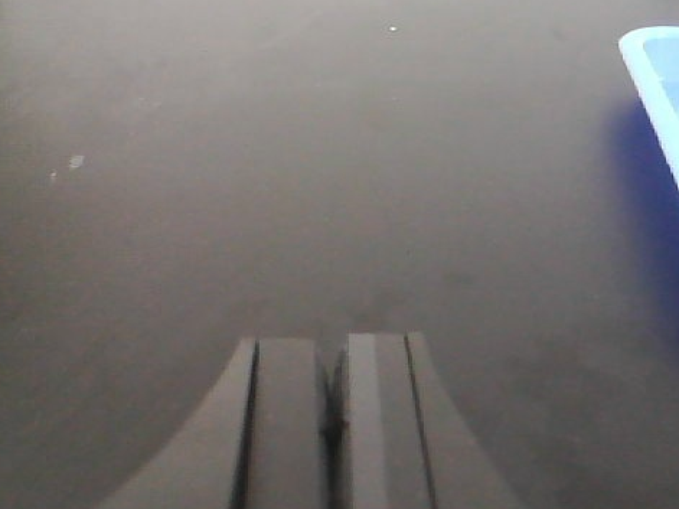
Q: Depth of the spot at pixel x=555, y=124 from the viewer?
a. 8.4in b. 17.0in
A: b. 17.0in
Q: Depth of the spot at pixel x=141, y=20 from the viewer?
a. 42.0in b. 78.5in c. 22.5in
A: c. 22.5in
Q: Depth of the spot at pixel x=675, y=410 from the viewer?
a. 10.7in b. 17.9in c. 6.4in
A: a. 10.7in
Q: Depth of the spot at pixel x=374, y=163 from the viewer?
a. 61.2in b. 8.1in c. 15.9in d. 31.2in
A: c. 15.9in
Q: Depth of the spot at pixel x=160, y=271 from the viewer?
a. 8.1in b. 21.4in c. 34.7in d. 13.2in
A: d. 13.2in
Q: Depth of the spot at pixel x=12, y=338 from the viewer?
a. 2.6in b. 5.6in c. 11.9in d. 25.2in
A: c. 11.9in
